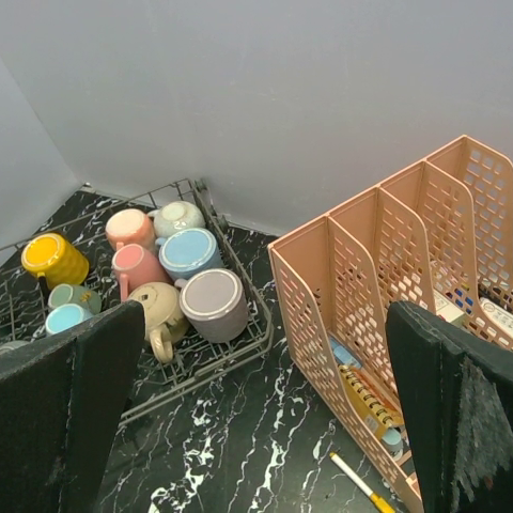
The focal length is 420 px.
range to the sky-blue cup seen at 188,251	29 inches
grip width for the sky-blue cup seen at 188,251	4 inches
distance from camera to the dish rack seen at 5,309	32 inches
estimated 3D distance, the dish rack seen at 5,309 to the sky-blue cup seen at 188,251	16 inches
